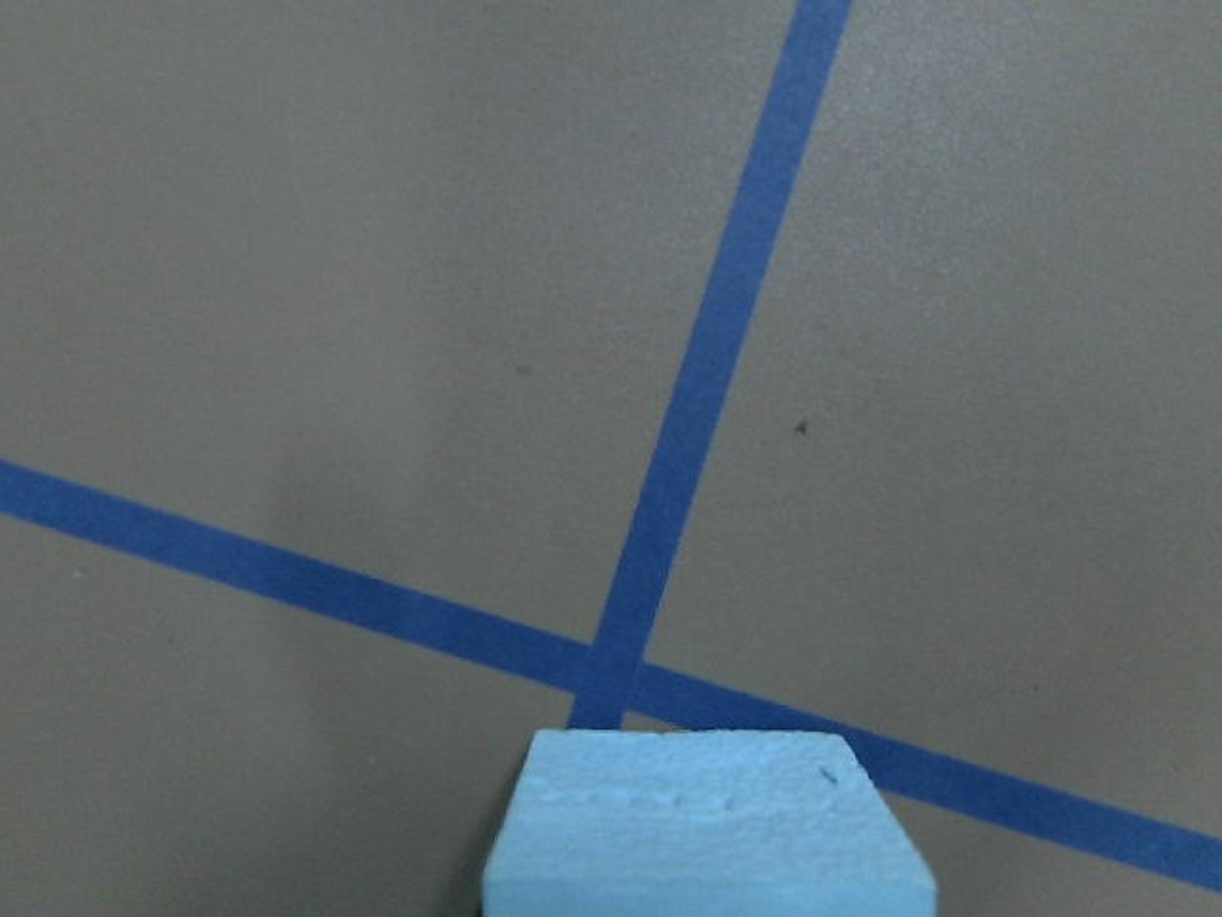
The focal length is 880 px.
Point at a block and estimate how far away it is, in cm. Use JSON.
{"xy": [736, 822], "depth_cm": 12.5}
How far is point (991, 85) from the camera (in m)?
0.171
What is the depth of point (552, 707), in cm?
17.2
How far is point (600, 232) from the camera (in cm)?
17.1
